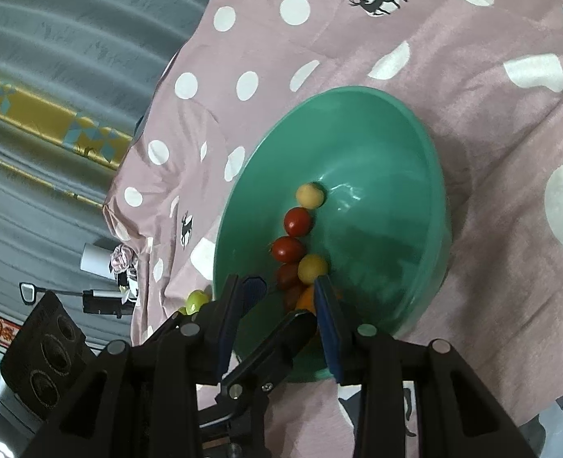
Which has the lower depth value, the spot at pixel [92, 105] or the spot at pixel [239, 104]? the spot at pixel [239, 104]
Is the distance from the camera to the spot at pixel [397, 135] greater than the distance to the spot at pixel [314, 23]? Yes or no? no
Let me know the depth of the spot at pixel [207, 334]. 3.1in
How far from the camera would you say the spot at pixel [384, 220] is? 7.5in
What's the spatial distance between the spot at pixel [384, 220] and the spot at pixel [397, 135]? 2.7in
